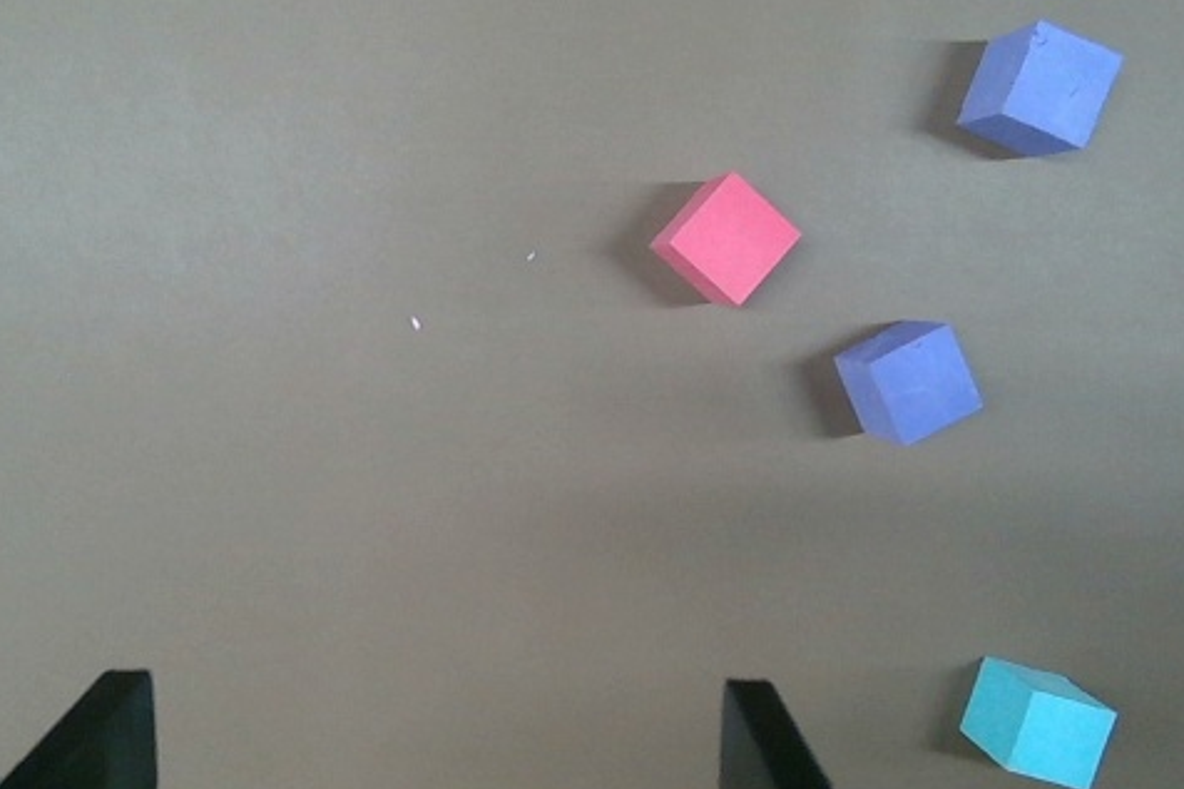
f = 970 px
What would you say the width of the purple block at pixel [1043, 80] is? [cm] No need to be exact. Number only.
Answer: 8
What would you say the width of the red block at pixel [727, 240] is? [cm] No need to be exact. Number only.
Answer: 7
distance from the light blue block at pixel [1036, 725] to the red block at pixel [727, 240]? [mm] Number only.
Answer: 388
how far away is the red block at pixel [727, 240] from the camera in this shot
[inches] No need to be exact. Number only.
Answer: 24
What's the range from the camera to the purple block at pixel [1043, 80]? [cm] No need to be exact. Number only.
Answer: 60
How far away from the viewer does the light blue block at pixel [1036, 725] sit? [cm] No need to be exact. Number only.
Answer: 64
